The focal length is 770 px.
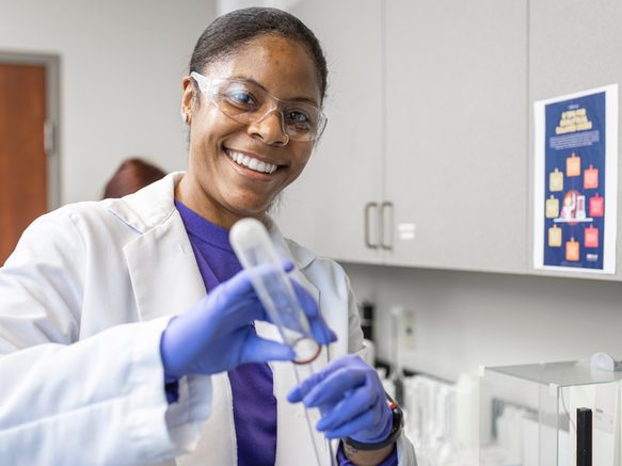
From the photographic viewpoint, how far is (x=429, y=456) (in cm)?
200

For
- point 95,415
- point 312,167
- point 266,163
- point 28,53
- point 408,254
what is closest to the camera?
point 95,415

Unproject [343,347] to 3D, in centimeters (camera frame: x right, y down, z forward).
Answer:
(5, 18, 120)

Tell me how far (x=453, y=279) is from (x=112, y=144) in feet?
5.56

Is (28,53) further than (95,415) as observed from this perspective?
Yes

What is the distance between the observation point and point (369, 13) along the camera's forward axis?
2.18m

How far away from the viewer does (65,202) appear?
332 cm

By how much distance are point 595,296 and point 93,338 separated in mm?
1383

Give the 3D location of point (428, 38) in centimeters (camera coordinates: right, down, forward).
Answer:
(29, -47, 189)

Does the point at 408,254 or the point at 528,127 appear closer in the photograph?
the point at 528,127

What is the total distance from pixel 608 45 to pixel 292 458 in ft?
2.89

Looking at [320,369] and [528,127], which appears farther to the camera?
[528,127]

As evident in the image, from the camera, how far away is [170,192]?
1.21 meters

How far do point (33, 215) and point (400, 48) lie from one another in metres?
1.92

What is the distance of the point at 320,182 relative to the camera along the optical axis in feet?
8.37

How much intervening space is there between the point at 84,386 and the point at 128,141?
8.88 ft

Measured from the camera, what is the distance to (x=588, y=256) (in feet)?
4.58

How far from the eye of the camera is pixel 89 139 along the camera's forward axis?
335 cm

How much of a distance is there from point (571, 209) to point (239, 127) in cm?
69

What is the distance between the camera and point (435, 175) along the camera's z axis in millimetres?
1875

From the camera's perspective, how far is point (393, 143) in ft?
6.78

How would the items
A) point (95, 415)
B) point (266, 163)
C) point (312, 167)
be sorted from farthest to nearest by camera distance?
point (312, 167)
point (266, 163)
point (95, 415)

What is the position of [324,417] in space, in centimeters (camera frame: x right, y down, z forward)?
(2, 20, 84)
